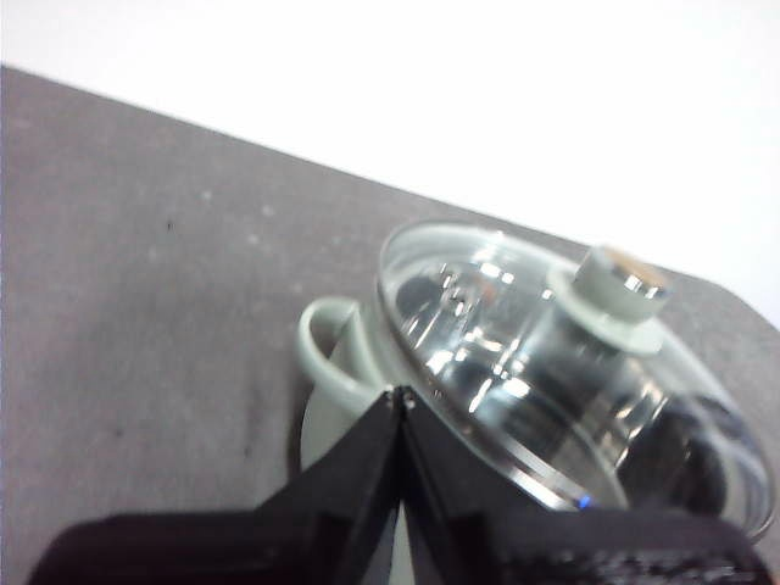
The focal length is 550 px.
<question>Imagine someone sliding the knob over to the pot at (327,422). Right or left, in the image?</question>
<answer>left</answer>
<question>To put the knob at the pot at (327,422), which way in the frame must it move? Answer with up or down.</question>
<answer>down</answer>
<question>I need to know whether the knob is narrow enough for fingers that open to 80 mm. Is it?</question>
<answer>Yes.</answer>
